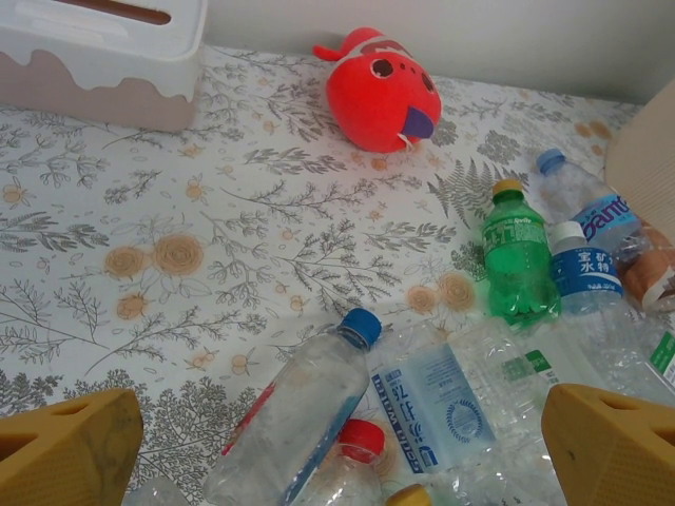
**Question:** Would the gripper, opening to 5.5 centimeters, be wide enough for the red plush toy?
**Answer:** no

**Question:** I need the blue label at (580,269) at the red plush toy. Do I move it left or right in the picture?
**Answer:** left

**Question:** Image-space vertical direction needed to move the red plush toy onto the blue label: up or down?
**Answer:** down

